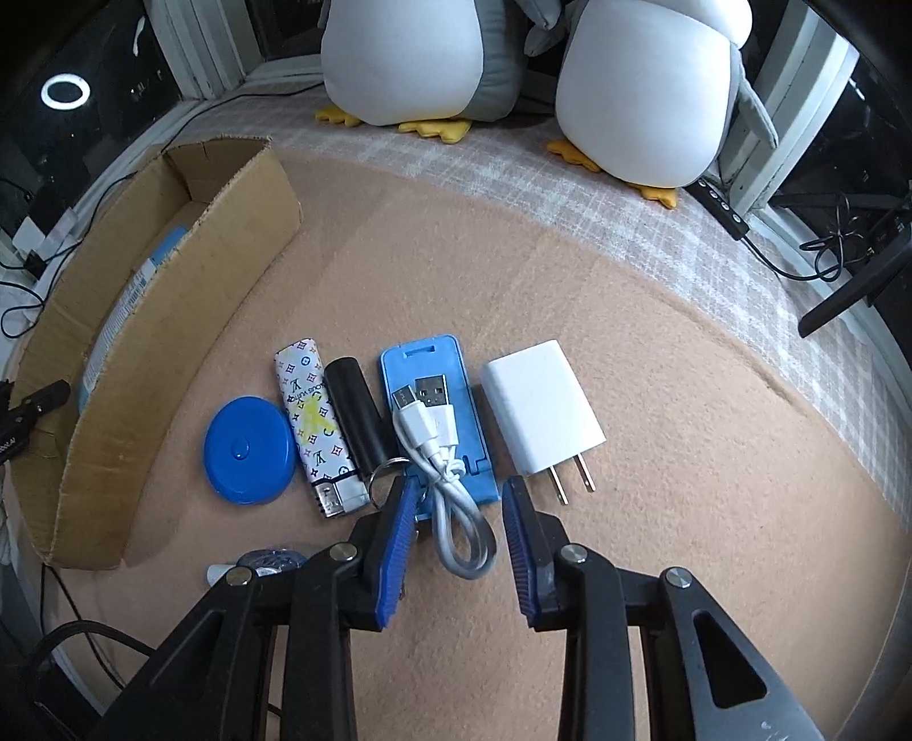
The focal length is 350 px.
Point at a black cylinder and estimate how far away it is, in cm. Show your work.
Position in the image: (357, 414)
Edges: (341, 429), (378, 410)
Apparent span = √((378 - 341)² + (429 - 410)²) = 42 px
Real span ≈ 1.8 cm
Depth = focal length · real span / apparent span = 350 · 1.8 / 42 = 15.0 cm
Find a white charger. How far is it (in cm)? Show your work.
Position in the image: (542, 414)
Edges: (505, 443), (589, 404)
Apparent span = √((589 - 505)² + (443 - 404)²) = 93 px
Real span ≈ 3.6 cm
Depth = focal length · real span / apparent span = 350 · 3.6 / 93 = 13.5 cm
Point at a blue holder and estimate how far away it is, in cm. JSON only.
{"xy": [469, 424], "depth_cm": 14.7}
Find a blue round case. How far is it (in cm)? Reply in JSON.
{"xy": [248, 451], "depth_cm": 13.6}
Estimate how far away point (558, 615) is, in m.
0.06
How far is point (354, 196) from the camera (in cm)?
19.7
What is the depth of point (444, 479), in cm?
12.7
